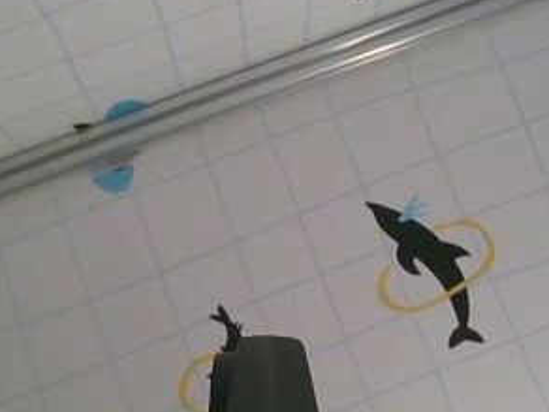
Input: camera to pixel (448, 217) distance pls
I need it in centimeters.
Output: 81.1 centimeters
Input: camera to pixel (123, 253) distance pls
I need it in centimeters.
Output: 79.9 centimeters
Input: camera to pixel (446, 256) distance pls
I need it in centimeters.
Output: 80.2 centimeters
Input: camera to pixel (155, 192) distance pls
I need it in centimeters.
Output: 81.4 centimeters
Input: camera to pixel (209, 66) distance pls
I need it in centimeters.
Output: 77.8 centimeters
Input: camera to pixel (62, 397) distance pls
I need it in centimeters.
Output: 76.5 centimeters
